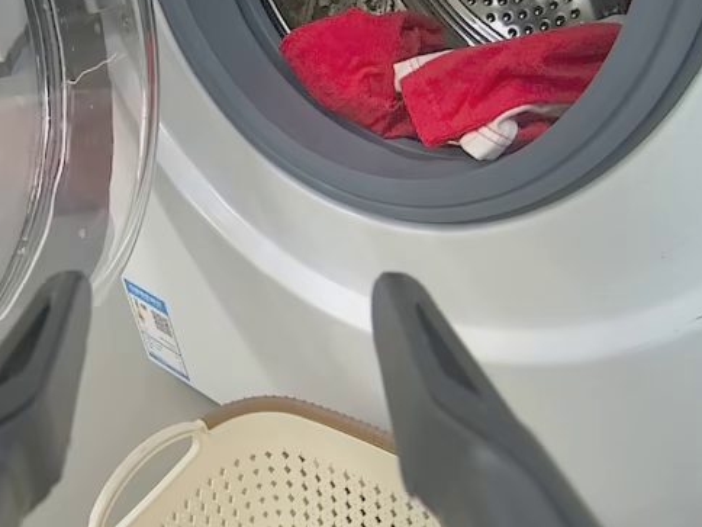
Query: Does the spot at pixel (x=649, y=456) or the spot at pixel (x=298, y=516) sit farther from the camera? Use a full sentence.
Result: Measured from the camera, the farther of the spot at pixel (x=649, y=456) and the spot at pixel (x=298, y=516) is the spot at pixel (x=298, y=516).
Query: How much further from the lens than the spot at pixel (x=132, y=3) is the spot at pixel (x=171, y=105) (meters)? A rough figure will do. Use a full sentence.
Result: Relative to the spot at pixel (x=132, y=3), the spot at pixel (x=171, y=105) is further back by 0.18 meters.
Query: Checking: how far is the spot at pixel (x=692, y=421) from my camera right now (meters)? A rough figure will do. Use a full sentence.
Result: The spot at pixel (x=692, y=421) has a depth from the camera of 0.35 meters.
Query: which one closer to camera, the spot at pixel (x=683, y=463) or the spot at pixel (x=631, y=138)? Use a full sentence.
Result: Of the spot at pixel (x=683, y=463) and the spot at pixel (x=631, y=138), the lower depth value goes to the spot at pixel (x=631, y=138).
